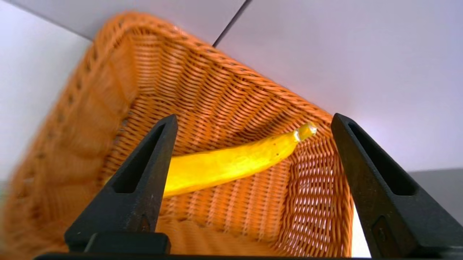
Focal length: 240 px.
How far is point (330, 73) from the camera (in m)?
0.245
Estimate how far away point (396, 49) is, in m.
0.203
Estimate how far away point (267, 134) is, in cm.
29.9
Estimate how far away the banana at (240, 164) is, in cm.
25.5
